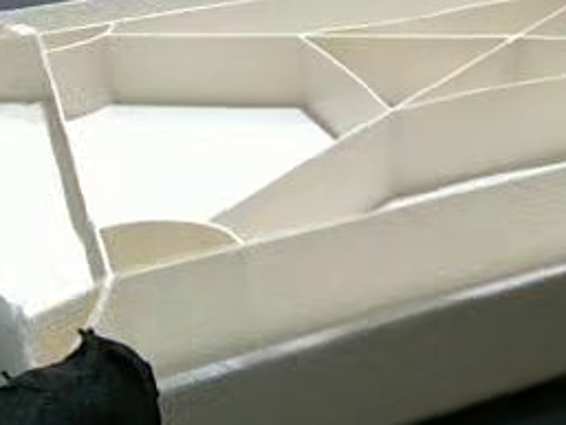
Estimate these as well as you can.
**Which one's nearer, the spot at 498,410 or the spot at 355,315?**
The spot at 355,315.

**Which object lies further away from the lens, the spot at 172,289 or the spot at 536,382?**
The spot at 536,382.

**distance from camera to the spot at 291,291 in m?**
0.169 metres.

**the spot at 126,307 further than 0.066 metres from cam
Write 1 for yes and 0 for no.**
1

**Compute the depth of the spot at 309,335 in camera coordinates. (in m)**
0.169 metres.

